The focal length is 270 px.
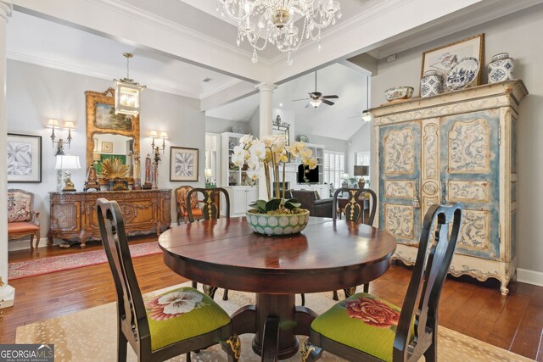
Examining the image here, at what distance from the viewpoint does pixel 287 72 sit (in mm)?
3887

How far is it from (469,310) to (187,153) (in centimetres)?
531

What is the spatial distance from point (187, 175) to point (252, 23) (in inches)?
142

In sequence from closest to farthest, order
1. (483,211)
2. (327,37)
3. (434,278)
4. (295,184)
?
(434,278) < (483,211) < (327,37) < (295,184)

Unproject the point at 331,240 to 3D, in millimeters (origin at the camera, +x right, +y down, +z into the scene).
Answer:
(317, 315, 1443)

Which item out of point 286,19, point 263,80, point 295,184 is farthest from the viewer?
point 295,184

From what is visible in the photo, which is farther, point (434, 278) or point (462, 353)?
point (462, 353)

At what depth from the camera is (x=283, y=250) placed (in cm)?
124

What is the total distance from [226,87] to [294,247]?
15.6 feet

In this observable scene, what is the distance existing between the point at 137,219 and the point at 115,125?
1.77 m

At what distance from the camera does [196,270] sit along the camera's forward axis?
1097 millimetres

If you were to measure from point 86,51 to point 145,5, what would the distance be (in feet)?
6.37

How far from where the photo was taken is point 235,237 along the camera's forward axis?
150 centimetres

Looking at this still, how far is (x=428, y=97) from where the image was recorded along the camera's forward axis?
3.01 metres

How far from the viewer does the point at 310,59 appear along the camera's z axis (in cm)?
357

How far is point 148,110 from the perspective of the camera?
537 centimetres

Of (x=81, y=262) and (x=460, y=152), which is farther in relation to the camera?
(x=81, y=262)

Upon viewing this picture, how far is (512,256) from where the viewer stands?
273 cm

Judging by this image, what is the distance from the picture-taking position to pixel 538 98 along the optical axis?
2807 millimetres

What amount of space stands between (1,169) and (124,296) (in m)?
2.08

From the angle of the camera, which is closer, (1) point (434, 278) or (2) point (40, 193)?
(1) point (434, 278)

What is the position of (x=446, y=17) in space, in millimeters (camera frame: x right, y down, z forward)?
(1605, -1500, 2496)

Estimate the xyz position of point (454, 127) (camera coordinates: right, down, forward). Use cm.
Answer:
(192, -56, 286)
